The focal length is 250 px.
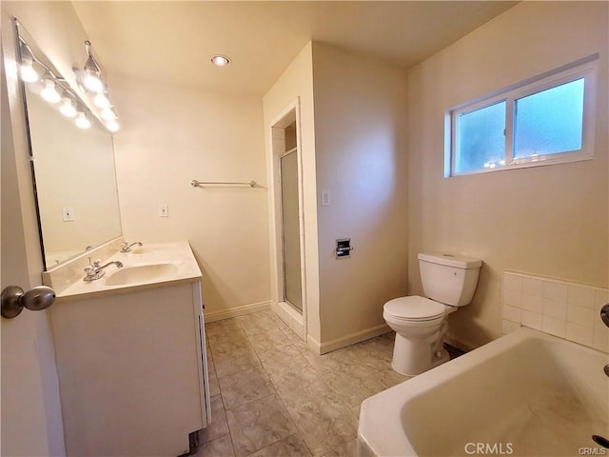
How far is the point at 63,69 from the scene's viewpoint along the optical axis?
128 centimetres

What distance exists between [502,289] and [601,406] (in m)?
0.63

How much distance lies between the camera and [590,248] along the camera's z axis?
1257 millimetres

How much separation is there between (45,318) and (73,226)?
1.93 ft

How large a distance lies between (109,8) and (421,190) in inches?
93.5

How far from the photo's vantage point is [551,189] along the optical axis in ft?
4.50

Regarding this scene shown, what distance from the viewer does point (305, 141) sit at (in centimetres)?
189

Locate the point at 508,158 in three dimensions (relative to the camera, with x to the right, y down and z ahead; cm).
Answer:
(131, -45, 159)

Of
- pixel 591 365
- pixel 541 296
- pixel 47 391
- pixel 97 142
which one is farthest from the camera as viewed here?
pixel 97 142

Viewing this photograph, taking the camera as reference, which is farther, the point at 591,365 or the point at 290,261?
the point at 290,261

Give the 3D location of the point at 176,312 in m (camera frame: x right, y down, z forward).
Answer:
(-0.56, 0.37, 1.10)

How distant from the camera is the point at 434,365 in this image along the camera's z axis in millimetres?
1705

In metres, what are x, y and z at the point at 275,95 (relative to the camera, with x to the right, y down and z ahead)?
(-0.27, -1.24, 2.33)

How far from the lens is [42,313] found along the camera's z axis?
34.3 inches

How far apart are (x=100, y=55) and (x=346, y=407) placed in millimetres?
2877

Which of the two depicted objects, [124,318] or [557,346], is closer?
[124,318]

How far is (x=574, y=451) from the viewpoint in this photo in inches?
41.8

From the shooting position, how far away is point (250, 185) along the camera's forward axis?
262 cm

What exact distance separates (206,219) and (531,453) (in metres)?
2.61

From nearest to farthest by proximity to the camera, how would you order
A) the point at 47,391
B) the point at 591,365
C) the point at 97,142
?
the point at 47,391, the point at 591,365, the point at 97,142

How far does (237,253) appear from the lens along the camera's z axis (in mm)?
2625

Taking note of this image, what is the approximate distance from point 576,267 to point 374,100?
1.66 meters
